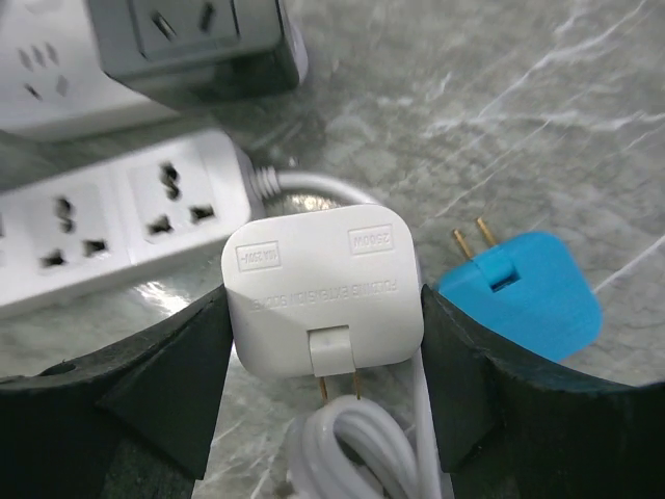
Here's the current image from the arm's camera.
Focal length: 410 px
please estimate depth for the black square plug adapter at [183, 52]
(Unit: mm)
Around 126 mm.
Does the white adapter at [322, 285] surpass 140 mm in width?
no
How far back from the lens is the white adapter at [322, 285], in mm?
Around 135 mm.
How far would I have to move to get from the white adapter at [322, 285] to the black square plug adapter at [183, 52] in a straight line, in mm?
Looks like 85 mm.
